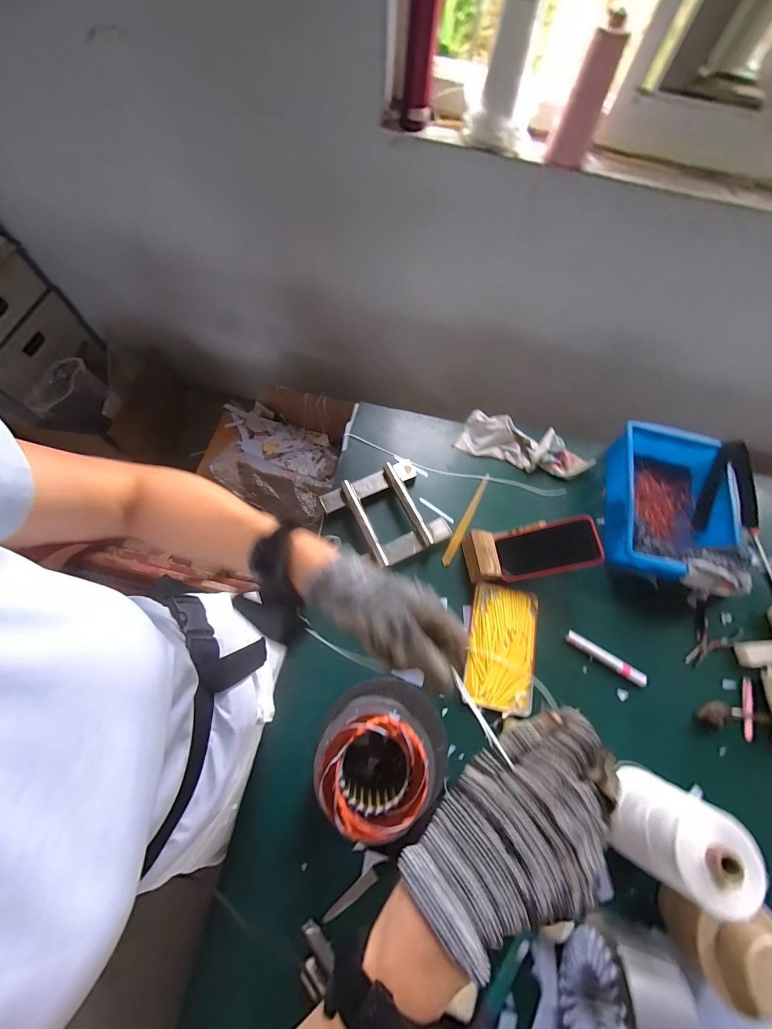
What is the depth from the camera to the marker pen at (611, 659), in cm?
61.9
